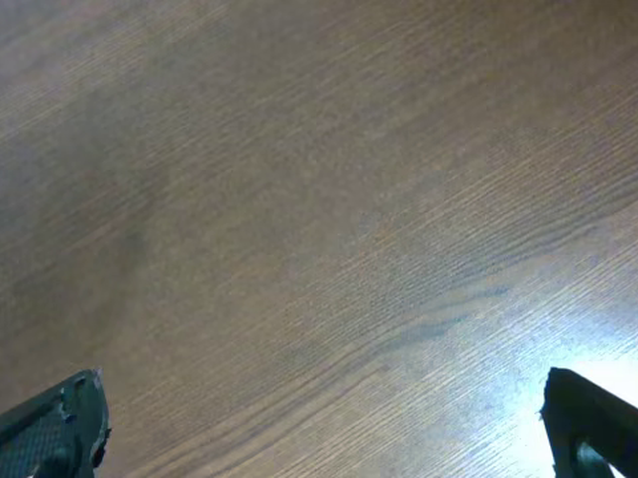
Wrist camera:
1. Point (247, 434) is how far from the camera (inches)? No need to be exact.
11 in
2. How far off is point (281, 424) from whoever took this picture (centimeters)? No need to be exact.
27 cm
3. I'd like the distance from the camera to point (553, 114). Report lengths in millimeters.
308 mm
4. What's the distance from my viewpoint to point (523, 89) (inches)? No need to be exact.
12 in
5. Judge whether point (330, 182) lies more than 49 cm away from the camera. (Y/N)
N
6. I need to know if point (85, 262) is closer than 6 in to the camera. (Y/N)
N
